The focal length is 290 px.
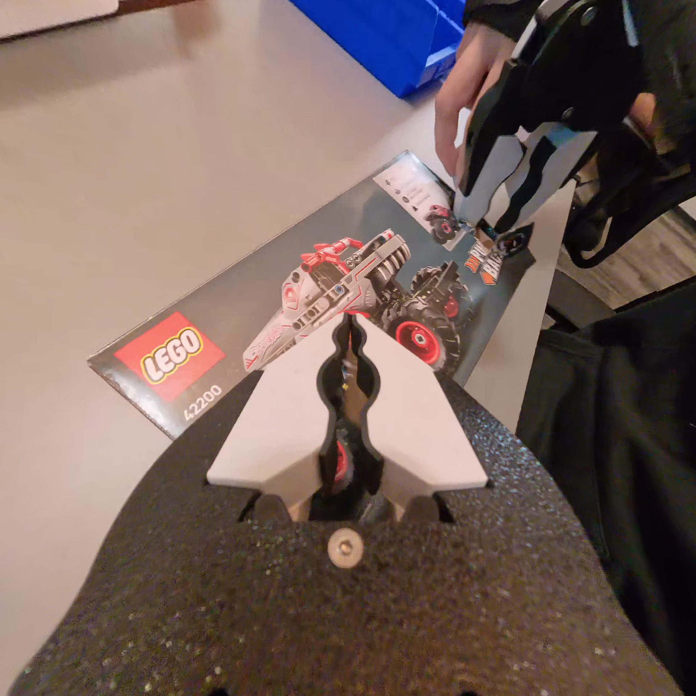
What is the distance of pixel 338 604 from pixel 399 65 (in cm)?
57.4

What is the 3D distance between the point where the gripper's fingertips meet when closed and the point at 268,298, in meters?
0.043

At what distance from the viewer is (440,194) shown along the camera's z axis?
235 mm

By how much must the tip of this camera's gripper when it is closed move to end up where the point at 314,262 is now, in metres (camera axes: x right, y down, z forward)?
(-0.020, -0.036, 0.018)

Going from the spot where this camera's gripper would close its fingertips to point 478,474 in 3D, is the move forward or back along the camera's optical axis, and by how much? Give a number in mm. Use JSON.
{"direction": "back", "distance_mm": 86}

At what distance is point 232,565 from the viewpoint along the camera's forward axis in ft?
0.156

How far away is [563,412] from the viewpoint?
32.0cm

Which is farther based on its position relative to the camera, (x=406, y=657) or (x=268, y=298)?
(x=268, y=298)

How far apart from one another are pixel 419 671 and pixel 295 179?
0.357m

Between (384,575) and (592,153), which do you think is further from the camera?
(592,153)

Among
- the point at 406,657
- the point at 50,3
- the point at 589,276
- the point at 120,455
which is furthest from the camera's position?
the point at 589,276

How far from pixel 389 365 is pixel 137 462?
177 millimetres

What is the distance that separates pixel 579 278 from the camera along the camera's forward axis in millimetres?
1896

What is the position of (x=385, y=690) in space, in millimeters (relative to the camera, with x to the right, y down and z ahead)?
(5, 43, 37)

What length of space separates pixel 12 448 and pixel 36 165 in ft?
0.688

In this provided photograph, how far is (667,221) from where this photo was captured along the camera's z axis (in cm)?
271.6

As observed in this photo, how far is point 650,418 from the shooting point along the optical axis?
254 millimetres

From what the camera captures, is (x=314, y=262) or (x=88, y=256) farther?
(x=88, y=256)

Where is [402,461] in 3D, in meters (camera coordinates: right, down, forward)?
(0.013, 0.027, 0.068)

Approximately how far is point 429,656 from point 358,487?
4.16 inches

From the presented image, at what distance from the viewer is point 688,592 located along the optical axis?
186 mm

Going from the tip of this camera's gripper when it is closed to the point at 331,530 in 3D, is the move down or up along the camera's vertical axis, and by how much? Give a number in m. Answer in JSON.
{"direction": "down", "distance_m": 0.047}

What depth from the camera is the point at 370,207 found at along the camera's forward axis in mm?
201

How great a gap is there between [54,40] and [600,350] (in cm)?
66.0

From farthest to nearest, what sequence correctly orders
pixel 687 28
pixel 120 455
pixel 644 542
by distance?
pixel 644 542 > pixel 120 455 > pixel 687 28

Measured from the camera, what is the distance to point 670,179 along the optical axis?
0.845 meters

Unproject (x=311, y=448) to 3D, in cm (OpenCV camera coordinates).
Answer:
(-0.9, 2.4, 7.1)
